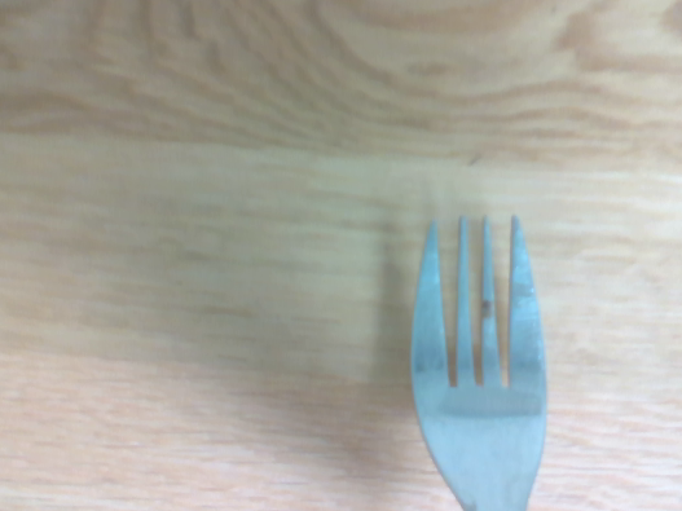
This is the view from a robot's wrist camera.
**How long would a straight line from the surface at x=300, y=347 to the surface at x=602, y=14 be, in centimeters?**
approx. 10.2cm

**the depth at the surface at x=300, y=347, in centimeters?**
approx. 17.7cm

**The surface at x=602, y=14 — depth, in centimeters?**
approx. 18.1cm

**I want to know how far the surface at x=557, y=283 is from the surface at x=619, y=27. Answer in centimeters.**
approx. 6.0cm

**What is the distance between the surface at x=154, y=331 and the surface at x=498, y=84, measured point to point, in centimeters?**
approx. 9.6cm

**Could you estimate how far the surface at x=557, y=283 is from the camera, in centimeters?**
approx. 17.7cm

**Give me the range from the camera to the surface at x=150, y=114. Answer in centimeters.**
approx. 17.9cm

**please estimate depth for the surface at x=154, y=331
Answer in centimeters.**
approx. 17.7cm

